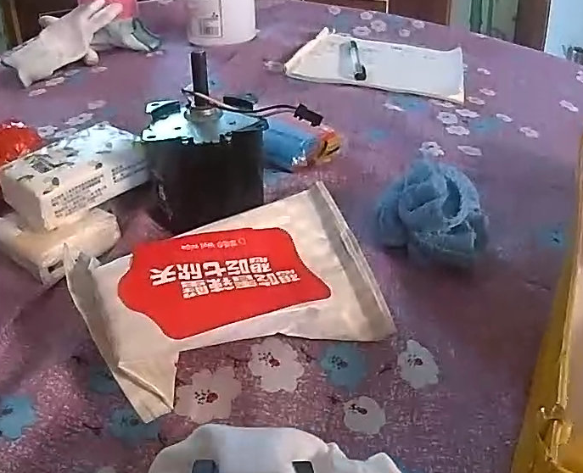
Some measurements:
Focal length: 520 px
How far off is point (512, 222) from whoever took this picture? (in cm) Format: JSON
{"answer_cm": 28.5}
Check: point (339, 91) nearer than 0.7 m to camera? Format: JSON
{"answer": true}
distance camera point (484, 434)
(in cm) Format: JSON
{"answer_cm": 16.5}
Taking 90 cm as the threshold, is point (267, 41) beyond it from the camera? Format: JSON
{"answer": false}
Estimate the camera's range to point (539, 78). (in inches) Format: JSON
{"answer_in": 22.3}
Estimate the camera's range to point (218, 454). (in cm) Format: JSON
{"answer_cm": 12.0}
